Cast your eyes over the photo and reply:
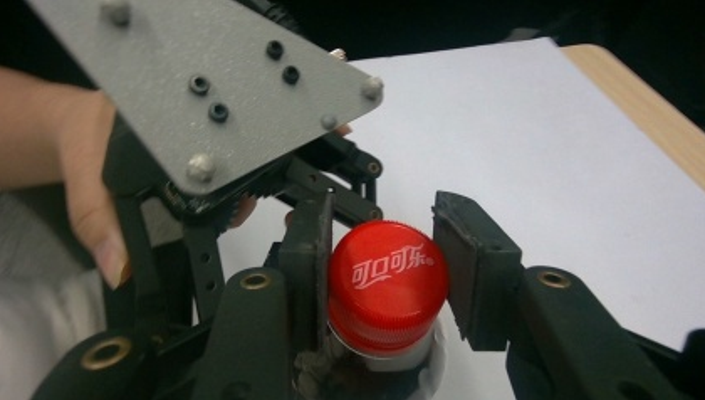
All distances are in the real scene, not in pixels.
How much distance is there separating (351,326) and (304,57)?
7.3 cm

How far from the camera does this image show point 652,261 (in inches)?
12.46

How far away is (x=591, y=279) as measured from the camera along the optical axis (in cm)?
30.6

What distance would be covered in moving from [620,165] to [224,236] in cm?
40.8

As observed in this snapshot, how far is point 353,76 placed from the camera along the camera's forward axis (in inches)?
4.36

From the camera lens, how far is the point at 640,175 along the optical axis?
0.375m

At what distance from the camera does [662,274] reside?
309 mm

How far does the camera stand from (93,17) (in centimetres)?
8.0

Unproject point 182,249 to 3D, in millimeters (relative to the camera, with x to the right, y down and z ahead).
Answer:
(-62, 18, 131)

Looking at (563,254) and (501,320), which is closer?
(501,320)

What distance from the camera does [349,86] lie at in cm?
11.0

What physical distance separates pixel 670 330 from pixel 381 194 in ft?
0.834

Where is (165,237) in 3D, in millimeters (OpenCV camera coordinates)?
(-65, 13, 127)

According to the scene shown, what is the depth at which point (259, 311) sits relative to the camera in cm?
6.0

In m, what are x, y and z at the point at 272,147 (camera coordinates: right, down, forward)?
(-0.021, -0.014, 0.098)

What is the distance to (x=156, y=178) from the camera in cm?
12.1

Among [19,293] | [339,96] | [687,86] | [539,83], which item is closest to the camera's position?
[339,96]

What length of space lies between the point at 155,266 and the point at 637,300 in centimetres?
34.9

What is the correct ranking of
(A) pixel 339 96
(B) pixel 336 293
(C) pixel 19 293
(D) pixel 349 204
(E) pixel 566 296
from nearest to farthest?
1. (E) pixel 566 296
2. (B) pixel 336 293
3. (A) pixel 339 96
4. (D) pixel 349 204
5. (C) pixel 19 293

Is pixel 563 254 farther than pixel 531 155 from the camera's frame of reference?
No

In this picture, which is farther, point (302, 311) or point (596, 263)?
point (596, 263)

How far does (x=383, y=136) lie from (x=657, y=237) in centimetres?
27.5
